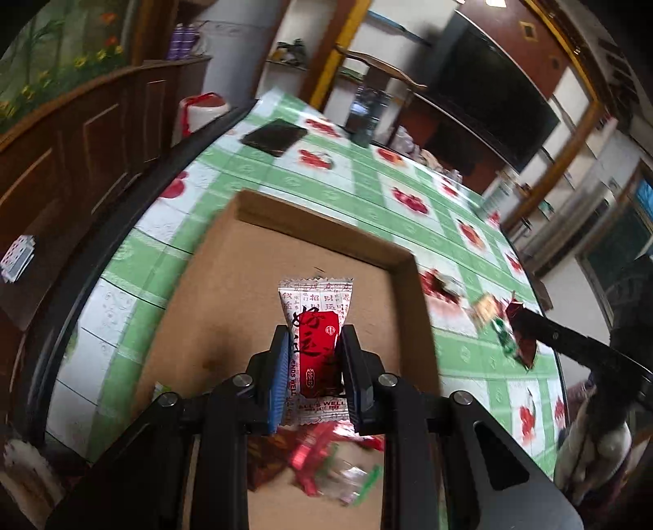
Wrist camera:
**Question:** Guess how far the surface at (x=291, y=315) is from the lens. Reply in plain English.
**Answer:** I'd estimate 11.3 cm.

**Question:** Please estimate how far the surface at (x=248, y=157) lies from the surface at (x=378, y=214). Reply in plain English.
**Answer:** Around 21.5 cm, point to point.

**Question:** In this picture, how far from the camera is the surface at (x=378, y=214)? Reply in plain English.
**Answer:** Close to 36.7 cm.

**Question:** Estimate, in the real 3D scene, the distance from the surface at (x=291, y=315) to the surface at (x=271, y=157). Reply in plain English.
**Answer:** Just about 32.1 cm.

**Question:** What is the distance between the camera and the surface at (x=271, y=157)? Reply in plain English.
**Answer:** It's 36.3 cm away.

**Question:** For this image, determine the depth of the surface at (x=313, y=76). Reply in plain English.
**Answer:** The surface at (x=313, y=76) sits about 111.7 cm away.

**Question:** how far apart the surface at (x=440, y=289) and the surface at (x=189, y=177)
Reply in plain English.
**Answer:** Roughly 35.3 cm.

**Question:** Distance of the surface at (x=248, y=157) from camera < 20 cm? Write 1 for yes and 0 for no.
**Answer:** 0

